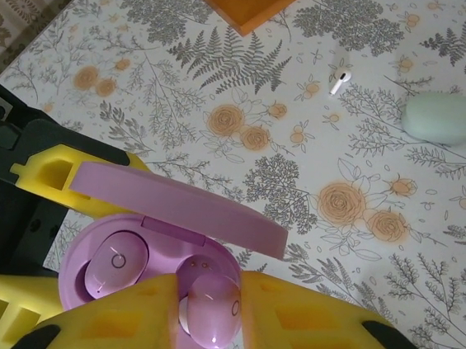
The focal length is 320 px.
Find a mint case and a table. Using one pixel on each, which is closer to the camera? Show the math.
Mint case: pixel (436, 117), depth: about 27.6 cm
Table: pixel (211, 75), depth: about 38.8 cm
Comparison: 27.6 < 38.8
Closer to the camera: mint case
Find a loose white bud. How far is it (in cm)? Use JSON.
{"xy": [340, 79], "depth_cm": 32.8}
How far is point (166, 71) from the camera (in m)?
0.409
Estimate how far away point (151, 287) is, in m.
0.080
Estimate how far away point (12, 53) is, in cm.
56.9
